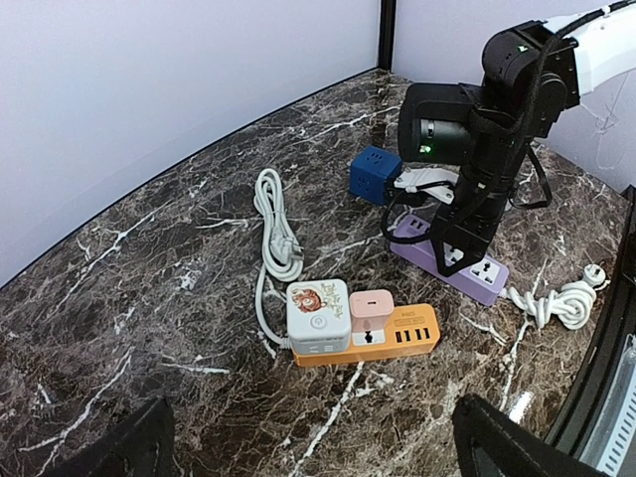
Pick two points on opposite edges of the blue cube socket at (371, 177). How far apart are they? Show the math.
True span: about 7.9 cm
Endpoints: (363, 198), (383, 150)
Span in the image = sqrt((383 - 363)^2 + (198 - 150)^2) = 52 px
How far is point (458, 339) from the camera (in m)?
0.36
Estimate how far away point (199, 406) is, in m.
0.33
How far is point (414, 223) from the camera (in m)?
0.44
